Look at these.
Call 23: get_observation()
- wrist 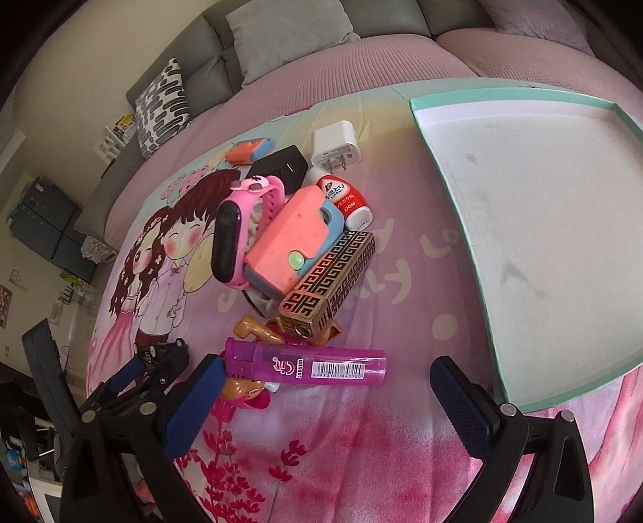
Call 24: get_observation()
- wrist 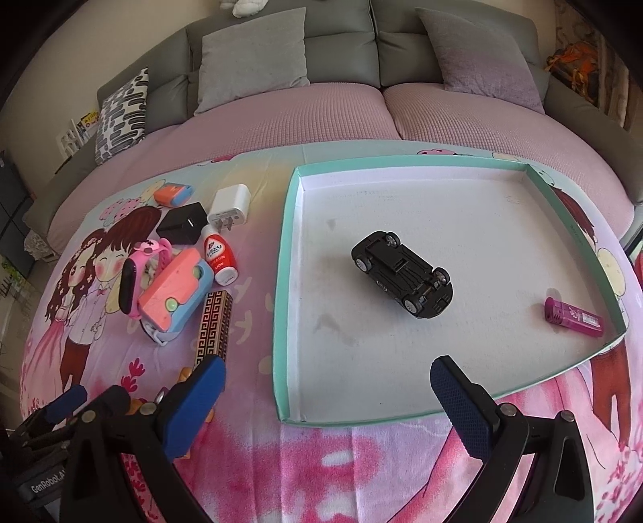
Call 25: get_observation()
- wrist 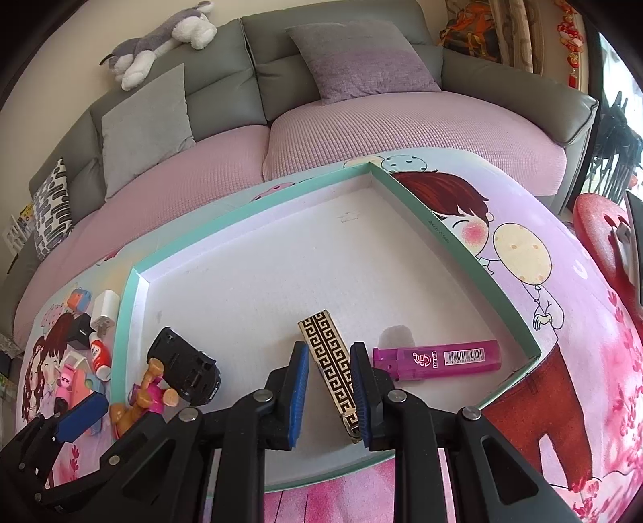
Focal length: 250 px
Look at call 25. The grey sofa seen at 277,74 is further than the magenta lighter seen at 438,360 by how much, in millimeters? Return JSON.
{"result_mm": 488}
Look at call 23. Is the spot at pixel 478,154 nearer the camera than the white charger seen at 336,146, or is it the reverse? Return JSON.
{"result": "spot at pixel 478,154"}
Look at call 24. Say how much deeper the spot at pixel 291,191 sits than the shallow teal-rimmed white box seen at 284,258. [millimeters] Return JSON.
{"result_mm": 42}
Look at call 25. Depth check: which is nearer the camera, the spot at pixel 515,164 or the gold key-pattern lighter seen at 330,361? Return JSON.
{"result": "gold key-pattern lighter seen at 330,361"}
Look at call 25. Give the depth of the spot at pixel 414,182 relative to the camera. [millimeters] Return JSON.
{"result_mm": 242}
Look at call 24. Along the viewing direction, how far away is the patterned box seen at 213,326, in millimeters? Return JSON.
{"result_mm": 173}
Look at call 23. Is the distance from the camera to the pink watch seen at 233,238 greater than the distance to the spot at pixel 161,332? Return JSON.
{"result": false}
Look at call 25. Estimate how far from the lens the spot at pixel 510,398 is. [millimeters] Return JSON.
{"result_mm": 108}
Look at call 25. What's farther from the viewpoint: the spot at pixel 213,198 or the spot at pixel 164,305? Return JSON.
{"result": "spot at pixel 213,198"}
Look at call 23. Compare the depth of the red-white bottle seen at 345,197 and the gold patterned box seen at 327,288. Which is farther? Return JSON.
{"result": "red-white bottle"}
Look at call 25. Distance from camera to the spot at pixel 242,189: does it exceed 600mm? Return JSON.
{"result": false}
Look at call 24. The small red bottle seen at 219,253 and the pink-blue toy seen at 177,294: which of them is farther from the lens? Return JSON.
{"result": "small red bottle"}
